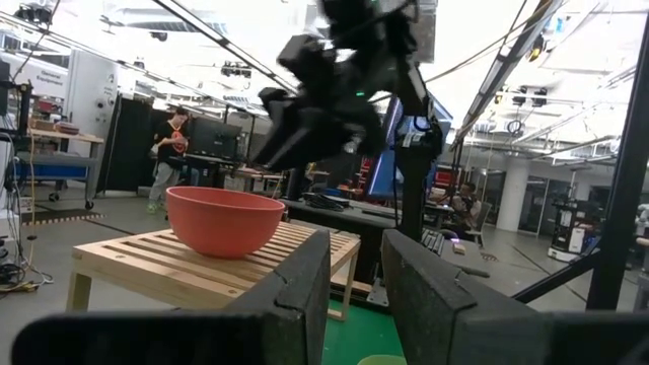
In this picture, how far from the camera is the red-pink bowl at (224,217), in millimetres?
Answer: The camera is 359 mm from the red-pink bowl at (224,217).
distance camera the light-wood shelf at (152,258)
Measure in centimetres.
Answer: Approximately 36 cm.
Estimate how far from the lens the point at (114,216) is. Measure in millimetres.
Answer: I'd say 4187 mm.
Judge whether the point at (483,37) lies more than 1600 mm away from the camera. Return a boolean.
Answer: True
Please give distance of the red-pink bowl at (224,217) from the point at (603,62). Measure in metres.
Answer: It's about 5.00 m.
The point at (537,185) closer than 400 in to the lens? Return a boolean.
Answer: True
